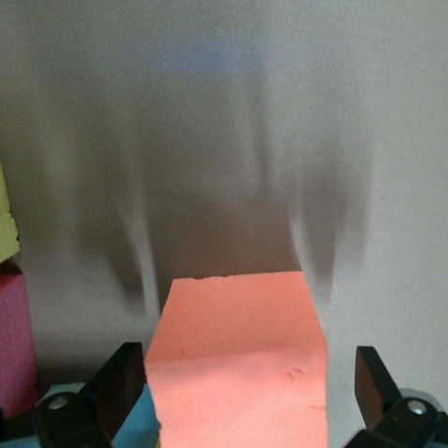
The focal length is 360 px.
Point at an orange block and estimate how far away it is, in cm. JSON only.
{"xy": [238, 359], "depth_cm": 11.5}
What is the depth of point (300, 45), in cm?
14.2
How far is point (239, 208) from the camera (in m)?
0.161
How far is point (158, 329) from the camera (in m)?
0.129
